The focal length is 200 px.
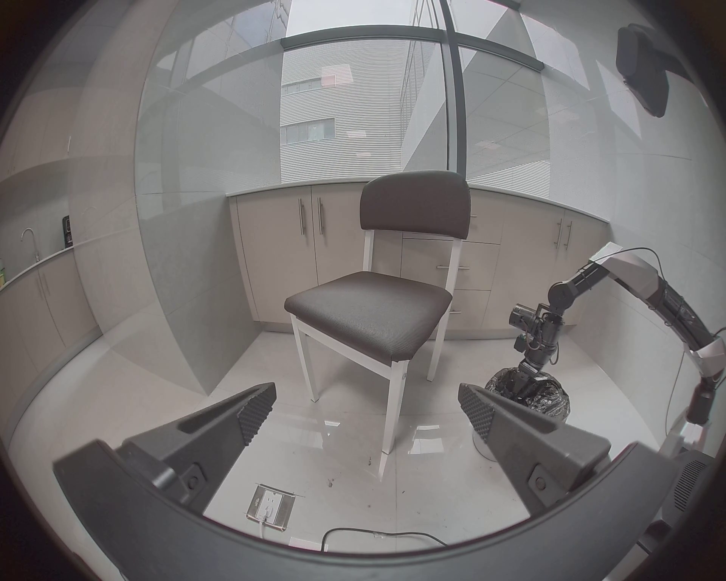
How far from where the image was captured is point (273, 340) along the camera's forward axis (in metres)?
1.035

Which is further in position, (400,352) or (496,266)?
(496,266)

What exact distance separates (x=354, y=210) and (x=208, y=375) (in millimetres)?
933

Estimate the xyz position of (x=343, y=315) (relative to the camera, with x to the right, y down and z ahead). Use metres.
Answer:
(-0.044, 0.054, 0.428)

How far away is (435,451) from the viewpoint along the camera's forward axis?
0.499 m

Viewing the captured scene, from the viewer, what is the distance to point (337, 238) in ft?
2.639

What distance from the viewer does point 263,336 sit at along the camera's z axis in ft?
3.516

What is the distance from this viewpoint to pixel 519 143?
2.862 ft

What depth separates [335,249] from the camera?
82.6 centimetres

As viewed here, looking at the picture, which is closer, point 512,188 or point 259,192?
point 259,192

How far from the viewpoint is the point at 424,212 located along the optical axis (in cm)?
56.4

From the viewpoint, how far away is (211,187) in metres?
0.626

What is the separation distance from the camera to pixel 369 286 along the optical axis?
1.951 feet

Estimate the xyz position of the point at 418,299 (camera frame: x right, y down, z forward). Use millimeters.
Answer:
(145, 24, 511)

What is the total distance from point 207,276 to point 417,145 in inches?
53.45

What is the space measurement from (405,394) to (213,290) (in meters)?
0.918

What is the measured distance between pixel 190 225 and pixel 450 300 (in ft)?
3.112

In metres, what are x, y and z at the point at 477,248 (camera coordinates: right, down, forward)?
(0.495, -0.184, 0.765)

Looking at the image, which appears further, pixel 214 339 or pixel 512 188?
pixel 512 188

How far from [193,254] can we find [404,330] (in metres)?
0.788

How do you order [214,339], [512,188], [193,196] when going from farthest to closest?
[512,188], [214,339], [193,196]

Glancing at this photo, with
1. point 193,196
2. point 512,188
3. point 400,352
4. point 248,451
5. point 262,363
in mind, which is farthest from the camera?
point 512,188

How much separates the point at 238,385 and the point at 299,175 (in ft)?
4.270
